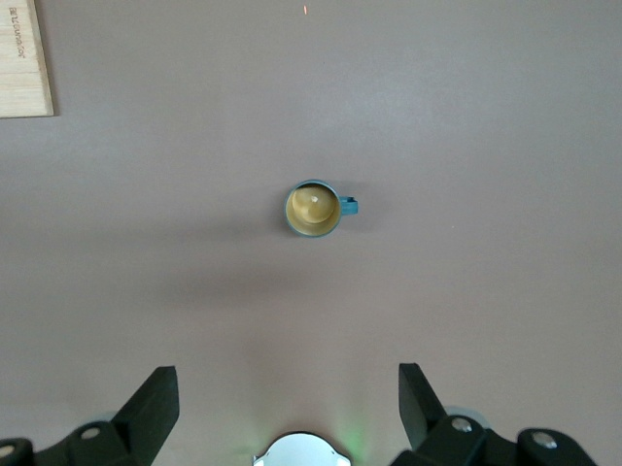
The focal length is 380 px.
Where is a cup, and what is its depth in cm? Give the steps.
Location: (314, 209)
Edge pixels: (290, 225), (335, 192)
Span in pixels = √((335 − 290)² + (225 − 192)²) = 56 px
Actual span ≈ 9.0 cm
Distance from the camera = focal length × actual span / span in pixels = 380 × 9.0 / 56 = 61.1 cm
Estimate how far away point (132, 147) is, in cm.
61.6
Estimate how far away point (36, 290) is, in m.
0.675
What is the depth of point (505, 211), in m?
0.618
